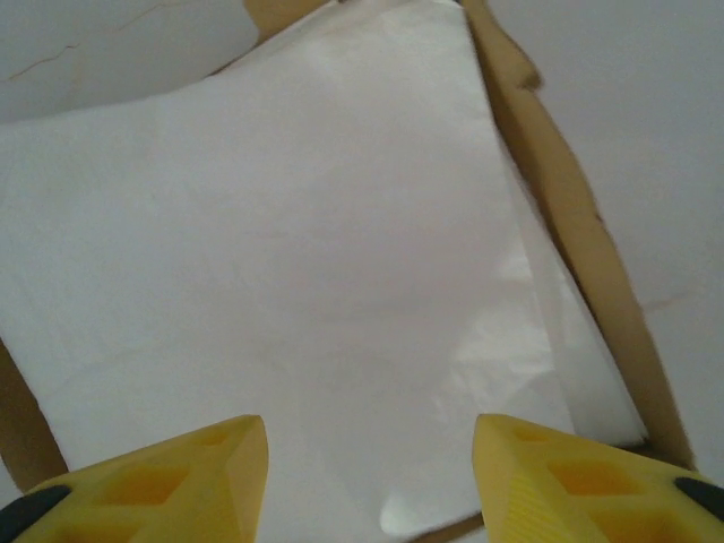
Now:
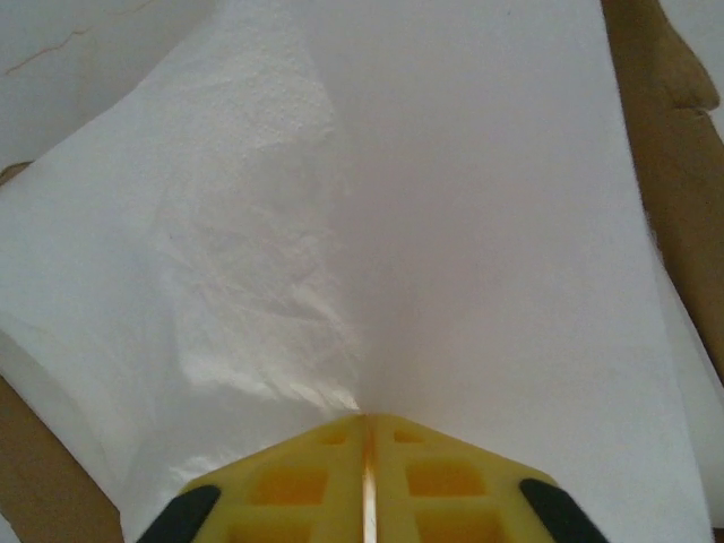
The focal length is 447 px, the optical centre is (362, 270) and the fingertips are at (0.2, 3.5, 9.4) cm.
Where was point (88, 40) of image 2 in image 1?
[80, 52]
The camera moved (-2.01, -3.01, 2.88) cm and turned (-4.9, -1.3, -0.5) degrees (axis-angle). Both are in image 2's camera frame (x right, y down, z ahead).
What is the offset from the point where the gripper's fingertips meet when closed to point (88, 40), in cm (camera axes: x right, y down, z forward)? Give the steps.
Same point in image 1: (80, 52)
Lens distortion: small
Without the rotation = (80, 52) rotated by (4.9, 1.3, 0.5) degrees = (83, 4)
Parallax in y = 4 − 40 = -36 px
Pixels from centre = 4 − 270 = -266 px
Depth = (focal length × move down − pixels from centre × move ahead) ÷ parallax = (447 × (-3.01) − (-266) × 2.88) ÷ (-36) = (-1345.47 − (-766.08)) ÷ (-36) = -579.39 ÷ (-36) = 16.1 cm
Right of the camera ≈ -10.0 cm
Down from the camera ≈ -8.4 cm
From the fingertips = (right, down, depth) − fingertips = (-10.0, -8.4, 16.1) − (0.2, 3.5, 9.4) = (-10.2, -11.9, 6.7) cm
Would the fingertips close on that exact spot? no
